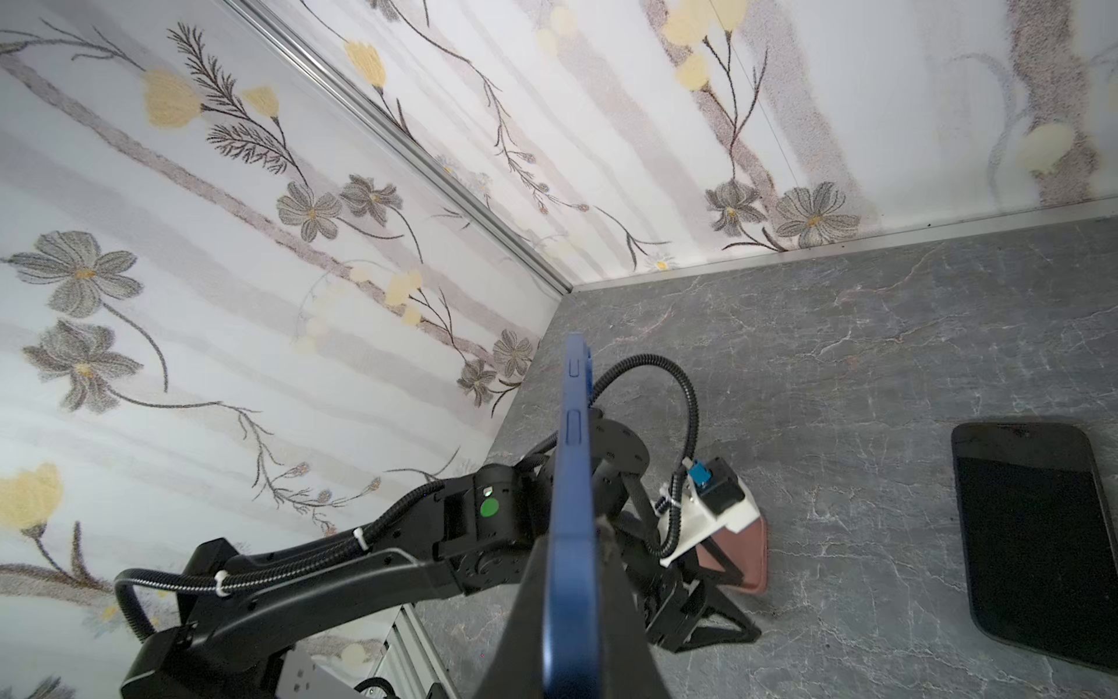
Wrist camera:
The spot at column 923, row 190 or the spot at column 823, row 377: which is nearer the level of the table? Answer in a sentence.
The spot at column 823, row 377 is lower.
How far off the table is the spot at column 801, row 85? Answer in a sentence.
It's 19.8 centimetres up.
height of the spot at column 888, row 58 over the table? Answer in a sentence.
It's 18.5 centimetres up.
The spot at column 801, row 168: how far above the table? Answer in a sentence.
It's 10.2 centimetres up.
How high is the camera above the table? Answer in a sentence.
It's 44.9 centimetres up.
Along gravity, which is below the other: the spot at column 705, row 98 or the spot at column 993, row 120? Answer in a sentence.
The spot at column 993, row 120 is lower.
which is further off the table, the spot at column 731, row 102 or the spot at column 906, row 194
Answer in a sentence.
The spot at column 731, row 102 is higher.
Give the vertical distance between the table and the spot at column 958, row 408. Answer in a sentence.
Its height is 0.0 centimetres.
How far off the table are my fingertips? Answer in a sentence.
I'd estimate 37.4 centimetres.
